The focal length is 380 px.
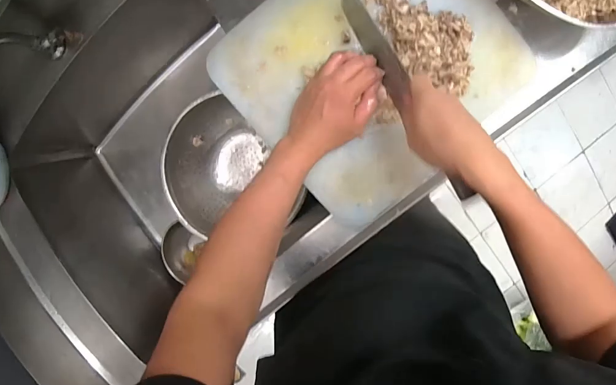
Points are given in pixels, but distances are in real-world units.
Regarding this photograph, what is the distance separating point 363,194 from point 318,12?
27.0 centimetres

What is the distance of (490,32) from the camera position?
1.566 feet

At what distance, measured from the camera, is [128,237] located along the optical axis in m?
0.906

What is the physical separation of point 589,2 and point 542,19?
0.298ft

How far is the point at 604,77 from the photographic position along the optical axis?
3.957 ft

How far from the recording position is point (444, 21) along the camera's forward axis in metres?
0.472

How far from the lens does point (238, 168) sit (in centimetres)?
91.4

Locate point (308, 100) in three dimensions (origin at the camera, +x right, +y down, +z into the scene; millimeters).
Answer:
(-3, -114, 463)

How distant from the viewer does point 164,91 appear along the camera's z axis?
37.59 inches

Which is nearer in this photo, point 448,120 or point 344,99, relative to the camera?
point 448,120

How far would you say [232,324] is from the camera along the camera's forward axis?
344mm

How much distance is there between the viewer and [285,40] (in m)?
0.500

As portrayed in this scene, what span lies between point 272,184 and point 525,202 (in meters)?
0.275

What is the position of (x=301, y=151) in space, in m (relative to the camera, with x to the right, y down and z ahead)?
(-0.008, -0.049, 0.455)

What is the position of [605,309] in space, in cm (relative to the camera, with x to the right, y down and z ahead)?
(27.7, 11.1, 26.3)

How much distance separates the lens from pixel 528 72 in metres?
0.477

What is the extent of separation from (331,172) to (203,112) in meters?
0.427

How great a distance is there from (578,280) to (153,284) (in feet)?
2.868

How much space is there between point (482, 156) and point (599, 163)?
1425mm
